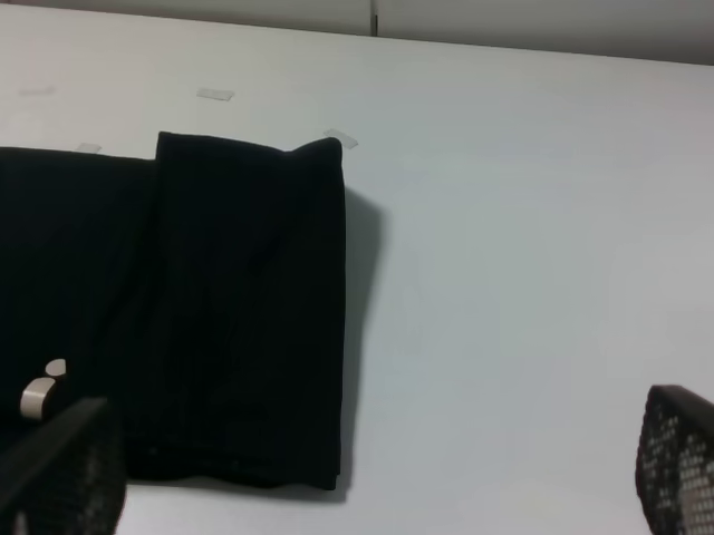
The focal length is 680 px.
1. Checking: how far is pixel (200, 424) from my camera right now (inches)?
14.8in
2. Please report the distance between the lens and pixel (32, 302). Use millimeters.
436mm
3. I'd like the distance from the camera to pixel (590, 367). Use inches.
16.7in
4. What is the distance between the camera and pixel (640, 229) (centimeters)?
50.6cm
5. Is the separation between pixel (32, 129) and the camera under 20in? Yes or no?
No
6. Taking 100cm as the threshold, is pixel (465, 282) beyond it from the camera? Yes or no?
No
